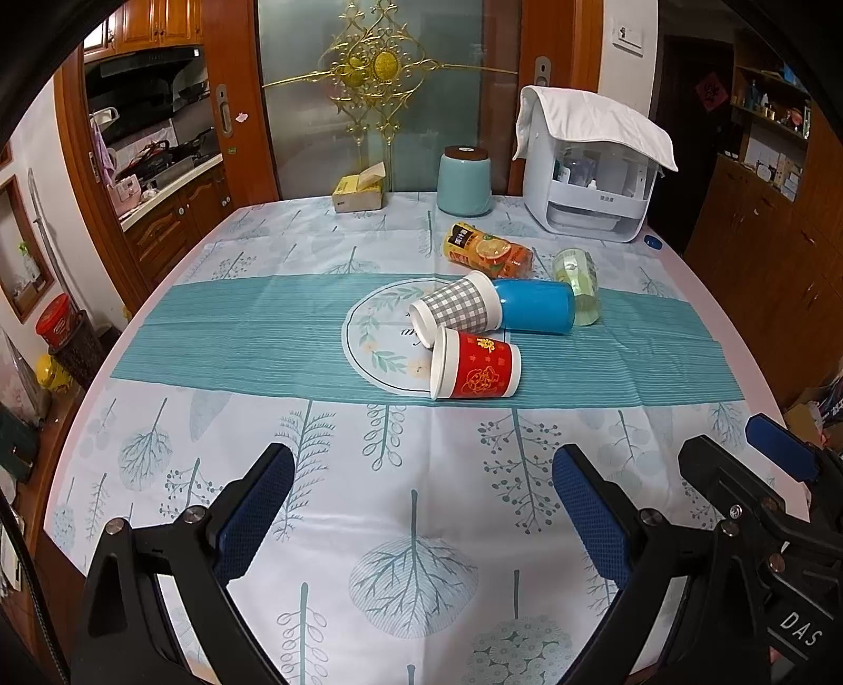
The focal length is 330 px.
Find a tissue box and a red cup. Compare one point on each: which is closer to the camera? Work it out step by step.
Tissue box: at (361, 191), depth ≈ 60.2 cm
Red cup: at (469, 364), depth ≈ 28.3 cm
Depths: 28.3 < 60.2
Closer: red cup
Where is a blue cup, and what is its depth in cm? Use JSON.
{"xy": [533, 305], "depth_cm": 34.9}
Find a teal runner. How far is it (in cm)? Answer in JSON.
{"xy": [264, 336], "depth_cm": 38.5}
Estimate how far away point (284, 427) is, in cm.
30.1
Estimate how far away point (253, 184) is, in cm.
69.2
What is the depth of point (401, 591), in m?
0.203
